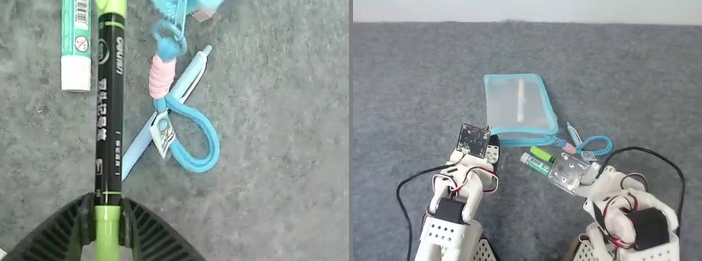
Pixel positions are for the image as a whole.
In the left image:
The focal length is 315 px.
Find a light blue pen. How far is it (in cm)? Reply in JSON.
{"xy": [188, 79], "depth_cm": 25.8}
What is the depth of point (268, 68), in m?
0.29
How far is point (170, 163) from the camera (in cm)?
25.9
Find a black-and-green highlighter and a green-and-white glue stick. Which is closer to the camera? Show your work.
Black-and-green highlighter: at (108, 120), depth ≈ 13.1 cm
Green-and-white glue stick: at (76, 29), depth ≈ 20.9 cm
Compare the depths: 13.1 < 20.9
Closer to the camera: black-and-green highlighter
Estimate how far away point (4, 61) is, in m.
0.20
